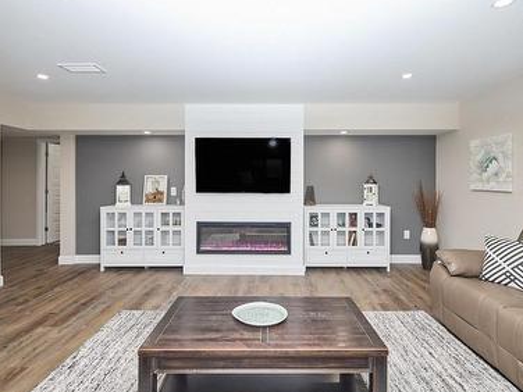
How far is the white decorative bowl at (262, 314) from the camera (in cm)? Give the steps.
Endpoints: (231, 314), (288, 314)
Actual span: about 33.1 cm
Apparent span = 288 - 231 = 57 px
Focal length: about 320 px
Depth = focal length * actual span / apparent span = 320 * 33.1 / 57 = 185.8 cm
